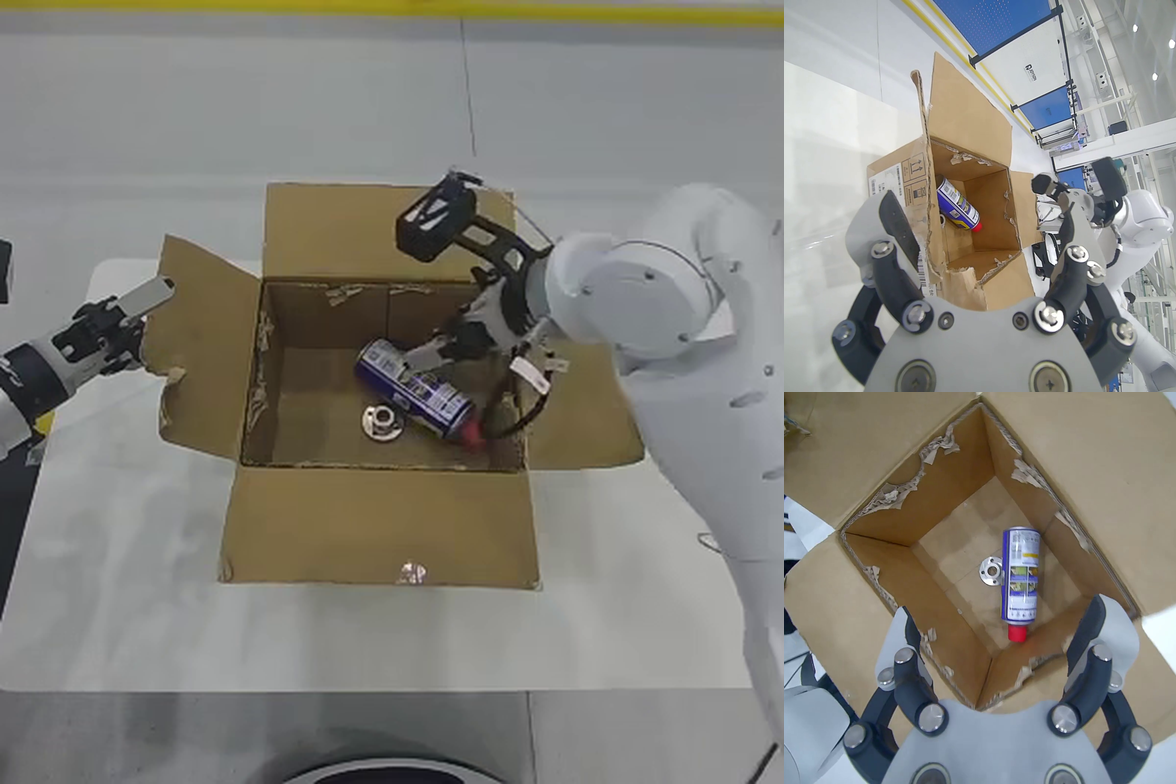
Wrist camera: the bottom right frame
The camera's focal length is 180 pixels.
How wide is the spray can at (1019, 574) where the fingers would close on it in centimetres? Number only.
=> 6
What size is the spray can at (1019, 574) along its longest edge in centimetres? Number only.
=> 20
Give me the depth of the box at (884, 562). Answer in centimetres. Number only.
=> 26
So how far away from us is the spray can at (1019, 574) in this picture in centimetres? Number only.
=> 29
